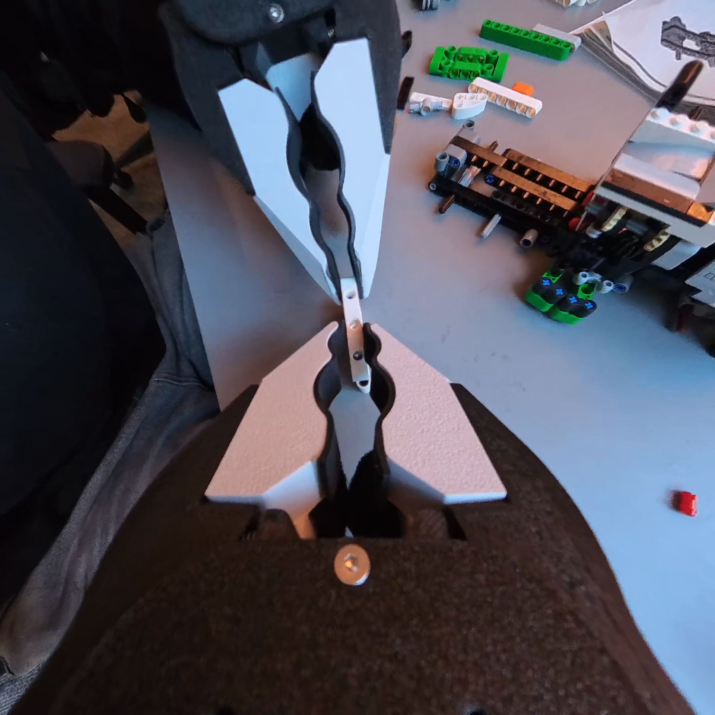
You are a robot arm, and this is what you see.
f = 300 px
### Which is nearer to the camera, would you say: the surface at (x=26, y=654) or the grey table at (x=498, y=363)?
the grey table at (x=498, y=363)

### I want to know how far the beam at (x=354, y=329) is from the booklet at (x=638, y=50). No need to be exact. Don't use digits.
thirty centimetres

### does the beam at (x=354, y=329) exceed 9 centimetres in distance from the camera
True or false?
true

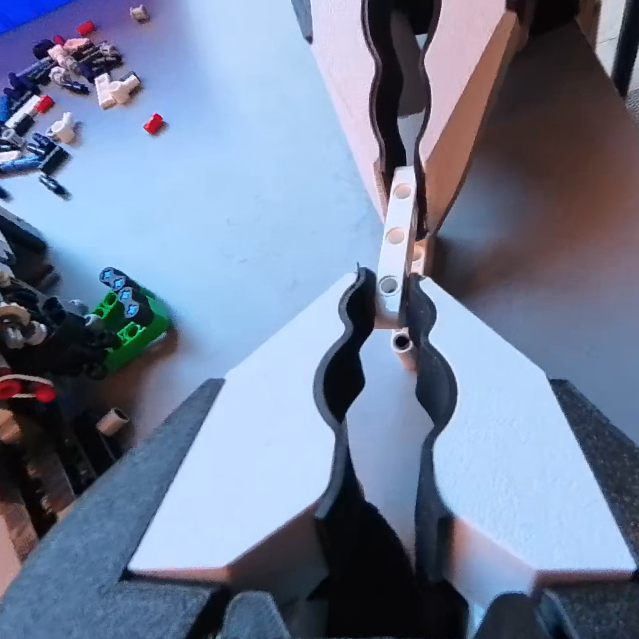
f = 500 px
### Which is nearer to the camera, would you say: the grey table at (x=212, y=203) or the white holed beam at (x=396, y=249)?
the white holed beam

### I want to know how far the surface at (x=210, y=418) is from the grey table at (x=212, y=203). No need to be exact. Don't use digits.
sixteen centimetres

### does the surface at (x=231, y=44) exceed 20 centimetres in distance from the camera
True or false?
true

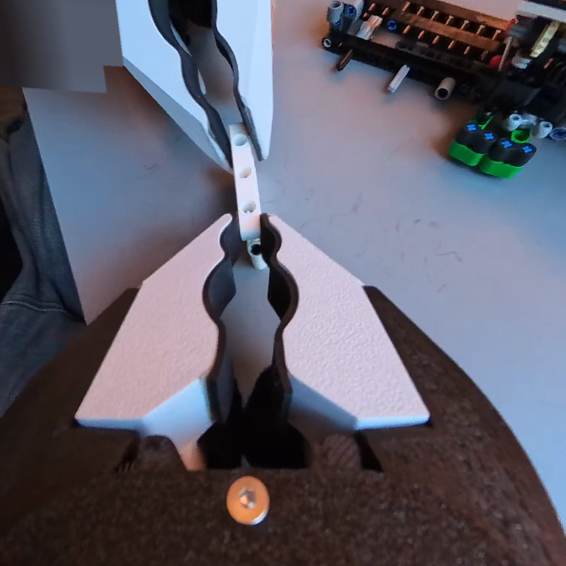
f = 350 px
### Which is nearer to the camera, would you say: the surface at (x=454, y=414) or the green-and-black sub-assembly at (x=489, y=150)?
the surface at (x=454, y=414)

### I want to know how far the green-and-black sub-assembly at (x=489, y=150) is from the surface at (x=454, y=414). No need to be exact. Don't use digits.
fourteen centimetres

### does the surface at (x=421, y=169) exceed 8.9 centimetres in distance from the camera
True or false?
true

